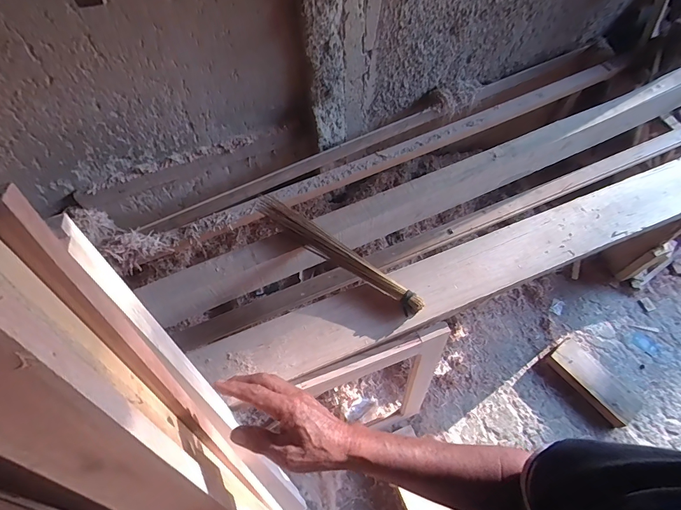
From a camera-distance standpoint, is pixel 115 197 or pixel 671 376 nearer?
pixel 115 197

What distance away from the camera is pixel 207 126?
3.371ft

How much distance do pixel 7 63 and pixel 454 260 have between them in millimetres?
1017

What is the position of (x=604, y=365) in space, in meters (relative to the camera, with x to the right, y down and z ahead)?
(1.024, 0.428, 1.444)

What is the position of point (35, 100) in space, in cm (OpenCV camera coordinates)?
(-66.5, -33.7, 81.4)

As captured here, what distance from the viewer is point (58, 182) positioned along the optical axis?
0.980 m

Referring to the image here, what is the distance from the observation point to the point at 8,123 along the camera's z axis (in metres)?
0.827

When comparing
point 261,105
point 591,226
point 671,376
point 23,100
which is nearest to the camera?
point 23,100

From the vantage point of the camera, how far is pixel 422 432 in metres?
1.322

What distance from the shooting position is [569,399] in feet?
4.506

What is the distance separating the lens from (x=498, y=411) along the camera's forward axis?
135.4 cm

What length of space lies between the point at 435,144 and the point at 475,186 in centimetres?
22.5

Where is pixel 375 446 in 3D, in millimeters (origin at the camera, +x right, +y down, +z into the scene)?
(38, 212, 413)

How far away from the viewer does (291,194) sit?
107.2cm

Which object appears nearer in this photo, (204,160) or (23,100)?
(23,100)

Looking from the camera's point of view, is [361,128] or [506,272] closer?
[506,272]

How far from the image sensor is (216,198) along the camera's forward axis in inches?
41.78

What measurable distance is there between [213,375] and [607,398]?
136.4cm

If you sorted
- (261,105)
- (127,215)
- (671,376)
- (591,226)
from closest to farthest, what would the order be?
(591,226)
(261,105)
(127,215)
(671,376)

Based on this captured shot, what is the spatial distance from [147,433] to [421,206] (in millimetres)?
847

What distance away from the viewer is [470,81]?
4.167 ft

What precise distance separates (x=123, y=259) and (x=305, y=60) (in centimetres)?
68.5

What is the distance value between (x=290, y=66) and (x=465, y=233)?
652 mm
